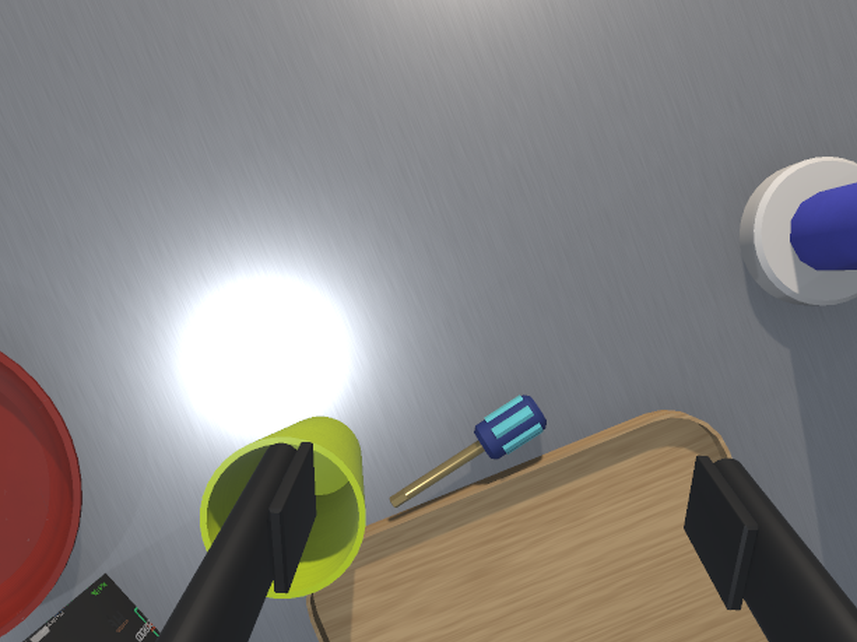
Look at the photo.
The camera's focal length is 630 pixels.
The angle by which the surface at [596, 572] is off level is 0 deg.
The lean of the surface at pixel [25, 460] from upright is 90 deg.
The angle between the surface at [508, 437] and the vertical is 82 deg.
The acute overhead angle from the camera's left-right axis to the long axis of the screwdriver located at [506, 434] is 33 deg.
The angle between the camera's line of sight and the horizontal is 88 deg.
